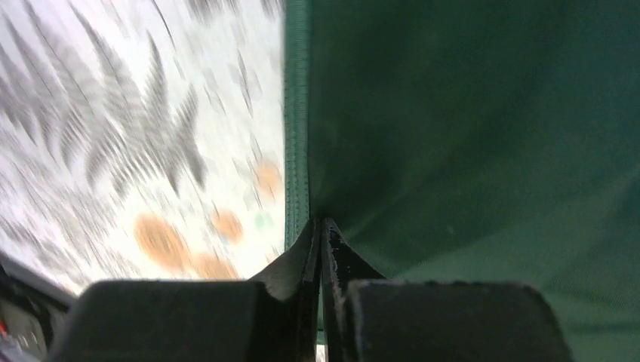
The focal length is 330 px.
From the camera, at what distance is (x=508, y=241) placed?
12.8 cm

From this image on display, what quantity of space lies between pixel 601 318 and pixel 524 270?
0.115 feet

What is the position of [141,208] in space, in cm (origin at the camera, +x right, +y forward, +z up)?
(-10.7, 19.2, -1.4)

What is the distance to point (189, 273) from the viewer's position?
0.670ft

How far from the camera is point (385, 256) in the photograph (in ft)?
0.489

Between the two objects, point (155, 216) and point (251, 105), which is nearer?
point (251, 105)

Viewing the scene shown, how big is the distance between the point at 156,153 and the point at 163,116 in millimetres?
22

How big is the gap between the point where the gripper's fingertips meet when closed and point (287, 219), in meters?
0.019

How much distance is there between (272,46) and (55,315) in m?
0.328

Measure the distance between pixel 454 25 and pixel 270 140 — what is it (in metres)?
0.083

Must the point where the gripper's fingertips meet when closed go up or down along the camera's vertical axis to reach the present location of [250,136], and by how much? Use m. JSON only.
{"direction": "up", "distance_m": 0.040}

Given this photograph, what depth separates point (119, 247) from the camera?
21.7 centimetres

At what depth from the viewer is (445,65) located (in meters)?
0.108

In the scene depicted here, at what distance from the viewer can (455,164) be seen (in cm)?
12.2

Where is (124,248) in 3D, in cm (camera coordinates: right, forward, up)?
(-13.3, 21.6, -4.2)

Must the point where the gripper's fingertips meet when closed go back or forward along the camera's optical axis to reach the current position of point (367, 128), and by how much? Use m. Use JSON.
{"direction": "back", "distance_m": 0.023}

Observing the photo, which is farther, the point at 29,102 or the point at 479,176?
the point at 29,102

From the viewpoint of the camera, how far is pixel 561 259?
0.405ft

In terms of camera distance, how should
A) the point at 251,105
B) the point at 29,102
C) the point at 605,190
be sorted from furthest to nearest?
the point at 29,102
the point at 251,105
the point at 605,190

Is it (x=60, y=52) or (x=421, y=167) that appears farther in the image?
(x=60, y=52)

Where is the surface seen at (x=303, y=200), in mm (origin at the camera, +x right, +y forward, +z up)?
(-9, 149, -7)

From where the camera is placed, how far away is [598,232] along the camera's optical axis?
115mm

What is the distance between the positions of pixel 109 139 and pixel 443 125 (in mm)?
169

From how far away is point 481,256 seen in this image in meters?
0.134

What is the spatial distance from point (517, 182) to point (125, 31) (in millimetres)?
173

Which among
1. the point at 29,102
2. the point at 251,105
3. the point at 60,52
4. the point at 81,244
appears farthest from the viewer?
the point at 81,244

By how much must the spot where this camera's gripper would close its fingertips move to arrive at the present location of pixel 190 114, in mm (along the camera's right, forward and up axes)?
(-61, 1, 51)
